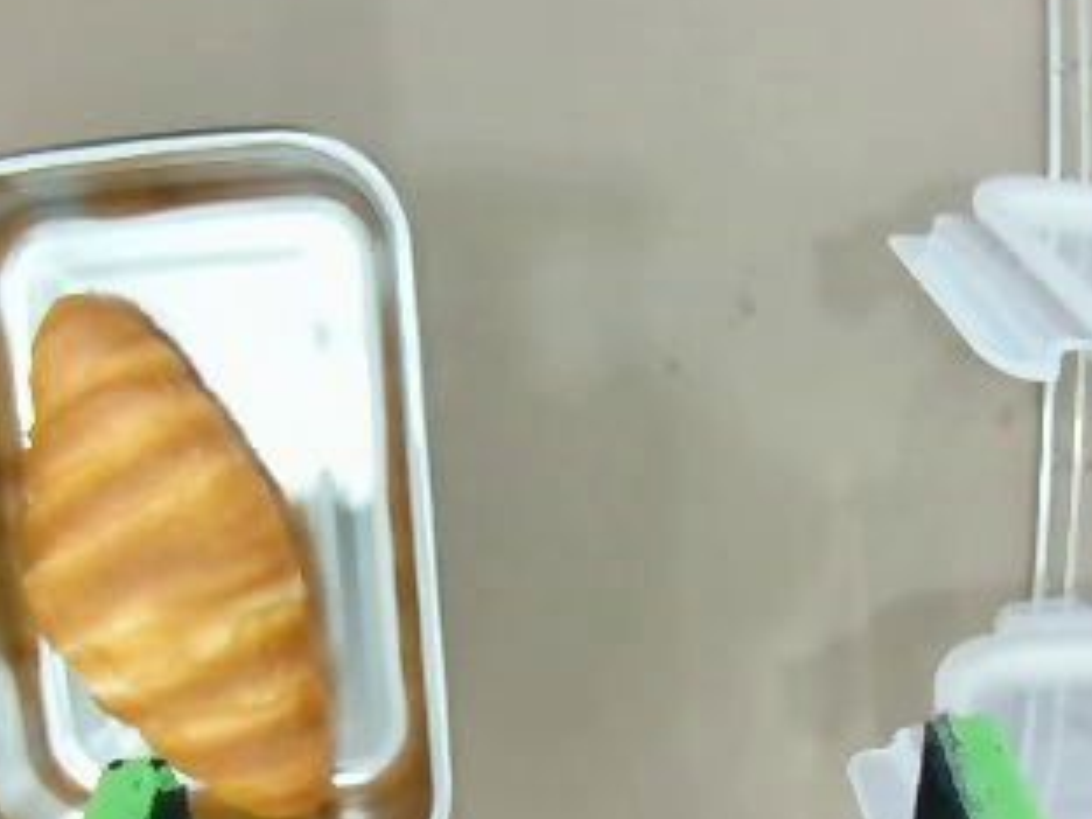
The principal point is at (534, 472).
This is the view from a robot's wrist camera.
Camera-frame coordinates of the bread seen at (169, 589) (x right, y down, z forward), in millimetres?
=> (-87, 28, 296)
